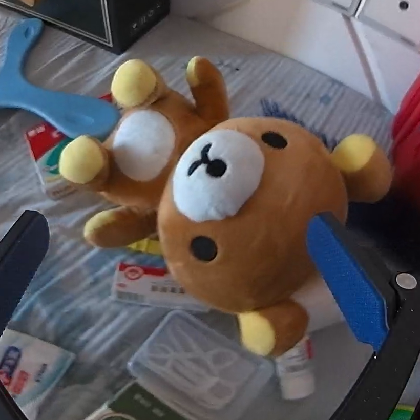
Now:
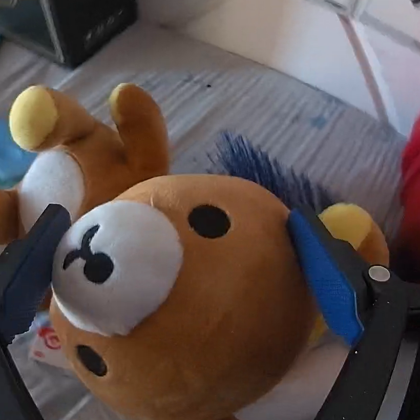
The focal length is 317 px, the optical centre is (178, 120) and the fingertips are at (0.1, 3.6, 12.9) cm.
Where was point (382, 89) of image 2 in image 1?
[375, 74]
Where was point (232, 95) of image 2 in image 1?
[257, 76]
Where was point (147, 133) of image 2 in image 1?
[216, 92]
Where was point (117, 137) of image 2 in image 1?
[189, 97]
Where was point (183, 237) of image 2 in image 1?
[262, 148]
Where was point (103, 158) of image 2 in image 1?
[182, 112]
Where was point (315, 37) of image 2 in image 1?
[322, 31]
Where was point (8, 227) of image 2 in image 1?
[109, 172]
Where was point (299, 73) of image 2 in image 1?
[309, 60]
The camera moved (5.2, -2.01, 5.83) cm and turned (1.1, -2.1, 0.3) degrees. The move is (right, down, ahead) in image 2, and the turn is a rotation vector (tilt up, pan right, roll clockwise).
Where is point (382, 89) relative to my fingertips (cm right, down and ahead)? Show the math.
In image 1: (375, 74)
Lens distortion: too large to triangulate
Estimated depth: about 24.6 cm
Right of the camera: about 18.7 cm
Down from the camera: about -2.8 cm
Offset = (right, down, depth) - fingertips = (18.7, -2.8, 24.6) - (0.1, 3.6, 12.9) = (18.6, -6.4, 11.7) cm
Between the fingers? no
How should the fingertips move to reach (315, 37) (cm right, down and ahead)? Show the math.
In image 1: (322, 31)
Lens distortion: too large to triangulate
Estimated depth: about 25.5 cm
Right of the camera: about 12.1 cm
Down from the camera: about -7.4 cm
Offset = (right, down, depth) - fingertips = (12.1, -7.4, 25.5) - (0.1, 3.6, 12.9) = (12.0, -11.0, 12.6) cm
Between the fingers? no
